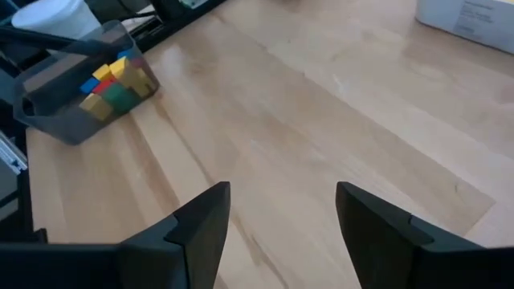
The side of the gripper that the green block at x=120, y=96 is on is the left.
For the fingertips to be even with the green block at x=120, y=96, the arm must advance 32.0 cm.
